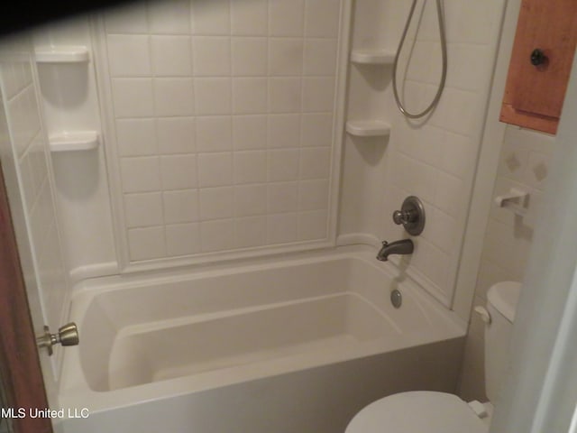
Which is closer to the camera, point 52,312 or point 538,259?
point 538,259

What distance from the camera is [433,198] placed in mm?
1762

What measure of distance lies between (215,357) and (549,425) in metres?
1.70

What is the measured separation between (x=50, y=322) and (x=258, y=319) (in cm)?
97

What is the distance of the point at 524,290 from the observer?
501 mm

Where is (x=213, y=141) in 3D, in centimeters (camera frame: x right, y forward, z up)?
(-30, 187, 30)

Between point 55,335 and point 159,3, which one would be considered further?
point 159,3

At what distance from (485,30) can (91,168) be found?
4.77 feet

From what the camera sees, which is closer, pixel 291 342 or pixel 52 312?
pixel 52 312

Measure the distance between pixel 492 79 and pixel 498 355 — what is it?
81 centimetres

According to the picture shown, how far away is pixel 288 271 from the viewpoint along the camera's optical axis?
2117mm

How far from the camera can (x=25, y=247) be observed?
0.86 m

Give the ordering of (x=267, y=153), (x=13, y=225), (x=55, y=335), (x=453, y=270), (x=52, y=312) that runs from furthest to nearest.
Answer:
(x=267, y=153), (x=453, y=270), (x=52, y=312), (x=55, y=335), (x=13, y=225)

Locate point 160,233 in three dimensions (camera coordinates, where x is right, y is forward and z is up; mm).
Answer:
(-532, 1926, -69)

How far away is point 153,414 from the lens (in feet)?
4.37

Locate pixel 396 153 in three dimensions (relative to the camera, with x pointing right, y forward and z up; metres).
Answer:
(0.46, 1.98, 0.27)

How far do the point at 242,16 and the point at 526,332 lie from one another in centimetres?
158

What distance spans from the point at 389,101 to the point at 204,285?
1127 millimetres

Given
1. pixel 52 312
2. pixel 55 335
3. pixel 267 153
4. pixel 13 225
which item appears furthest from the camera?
pixel 267 153

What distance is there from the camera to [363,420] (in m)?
1.23

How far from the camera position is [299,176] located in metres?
2.05

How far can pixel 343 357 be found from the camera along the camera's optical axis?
1492 millimetres

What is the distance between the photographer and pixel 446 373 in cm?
169
